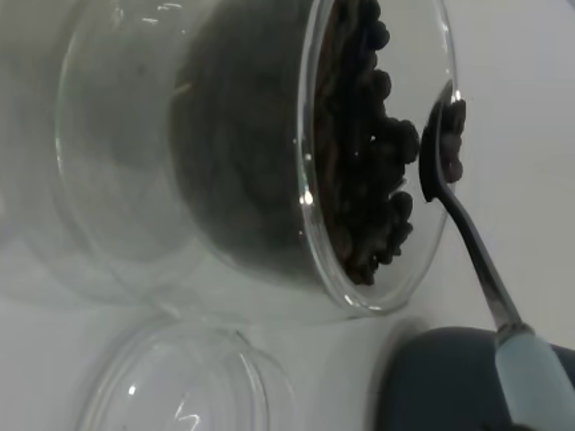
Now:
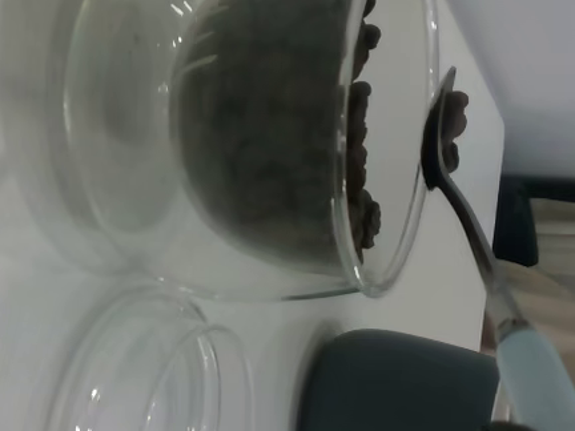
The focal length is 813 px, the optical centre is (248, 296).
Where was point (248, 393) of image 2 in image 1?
[308, 402]
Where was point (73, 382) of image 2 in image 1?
[94, 410]
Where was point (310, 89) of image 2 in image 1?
[271, 113]
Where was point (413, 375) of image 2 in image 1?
[493, 376]
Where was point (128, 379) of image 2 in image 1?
[159, 402]
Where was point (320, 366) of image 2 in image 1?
[395, 368]
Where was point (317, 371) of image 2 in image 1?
[393, 373]
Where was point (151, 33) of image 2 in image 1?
[156, 55]
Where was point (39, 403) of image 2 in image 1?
out of view
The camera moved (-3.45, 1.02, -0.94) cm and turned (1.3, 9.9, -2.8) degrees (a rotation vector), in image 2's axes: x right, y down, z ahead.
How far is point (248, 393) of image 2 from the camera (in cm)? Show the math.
Same point in image 1: (308, 402)
Lens distortion: small
With the camera's turn undone = (308, 402) rotated by (-1.3, -9.9, 2.8) degrees = (161, 421)
Shift in x = 161 - 248 = -87 px
Pixels from centre = 161 - 248 = -87 px
Depth = (focal length * move right - pixels from centre * move ahead) / shift = (813 * (-3.45) - (-87) * (-0.94)) / (-87) = (-2804.85 - 81.78) / (-87) = -2886.63 / (-87) = 33.2 cm
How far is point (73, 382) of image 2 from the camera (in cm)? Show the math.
Same point in image 1: (94, 410)
Lens distortion: small
With the camera's turn undone = (94, 410) rotated by (-1.3, -9.9, 2.8) degrees = (-65, 424)
Shift in x = -65 - 73 = -138 px
Pixels from centre = -65 - 248 = -313 px
Depth = (focal length * move right - pixels from centre * move ahead) / shift = (813 * (-3.45) - (-313) * (-0.94)) / (-138) = (-2804.85 - 294.22) / (-138) = -3099.07 / (-138) = 22.5 cm
